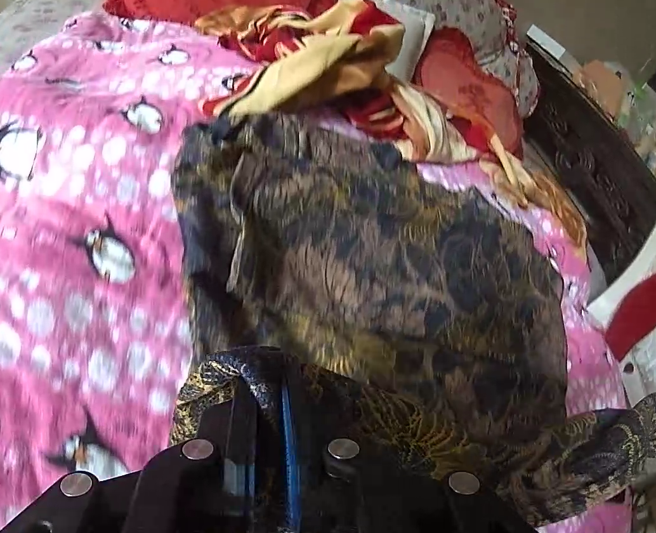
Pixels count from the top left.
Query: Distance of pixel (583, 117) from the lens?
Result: Roughly 44.3 inches from the viewpoint.
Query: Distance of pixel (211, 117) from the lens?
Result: Roughly 11.9 inches from the viewpoint.
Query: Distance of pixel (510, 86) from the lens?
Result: Roughly 41.5 inches from the viewpoint.
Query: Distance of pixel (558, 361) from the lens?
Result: Roughly 15.8 inches from the viewpoint.
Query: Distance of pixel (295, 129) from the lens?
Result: Roughly 12.4 inches from the viewpoint.
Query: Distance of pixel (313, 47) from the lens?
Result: Roughly 13.0 inches from the viewpoint.
